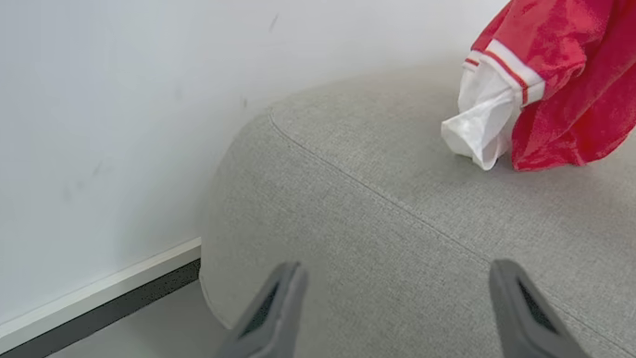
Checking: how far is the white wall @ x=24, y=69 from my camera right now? 39.4 centimeters
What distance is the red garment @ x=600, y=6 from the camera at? 28.8 centimeters
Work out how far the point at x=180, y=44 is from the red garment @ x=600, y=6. 37.6 centimeters
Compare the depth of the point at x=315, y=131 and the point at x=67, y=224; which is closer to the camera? The point at x=315, y=131
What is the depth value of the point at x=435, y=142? 38.0 centimeters
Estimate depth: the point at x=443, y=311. 30.4 centimeters
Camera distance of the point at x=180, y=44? 48.7 centimeters
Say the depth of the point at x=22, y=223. 45.0 centimeters
